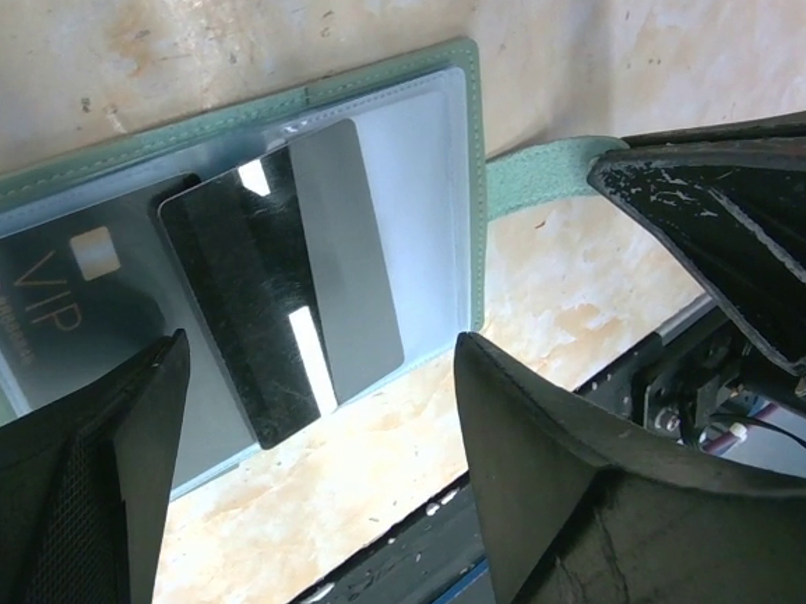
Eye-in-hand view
What is the separation between the fingertips and the card holder at (x=64, y=214)? Use a full sentence.
=> Right now, the card holder at (x=64, y=214) is 6.6 cm from the gripper tips.
From the wrist camera, does the black VIP card at (x=64, y=280) show up left or right of the gripper? Use a full sentence.
=> In this image, the black VIP card at (x=64, y=280) sits on the gripper's left.
Estimate the distance between the camera and the black VIP card at (x=64, y=280). Use a full sentence.
=> The estimated depth of the black VIP card at (x=64, y=280) from the camera is 13.5 cm.
